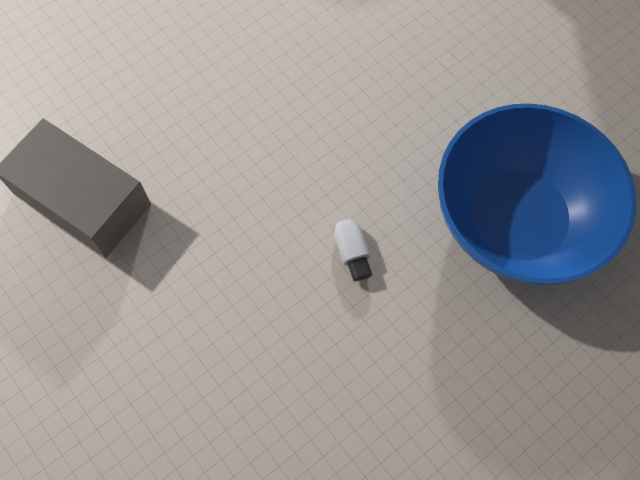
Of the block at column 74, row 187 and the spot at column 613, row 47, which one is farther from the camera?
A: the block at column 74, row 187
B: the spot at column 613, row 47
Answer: B: the spot at column 613, row 47
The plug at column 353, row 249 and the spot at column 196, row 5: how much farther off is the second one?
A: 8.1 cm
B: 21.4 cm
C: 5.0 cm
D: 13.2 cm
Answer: A: 8.1 cm
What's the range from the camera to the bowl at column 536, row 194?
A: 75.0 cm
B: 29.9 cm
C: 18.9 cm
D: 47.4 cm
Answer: D: 47.4 cm
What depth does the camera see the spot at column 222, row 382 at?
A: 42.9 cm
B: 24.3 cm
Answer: A: 42.9 cm
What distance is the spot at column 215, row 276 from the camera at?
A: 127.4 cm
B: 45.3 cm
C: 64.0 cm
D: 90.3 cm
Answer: B: 45.3 cm
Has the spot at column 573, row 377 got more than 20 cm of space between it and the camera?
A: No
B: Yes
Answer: B: Yes
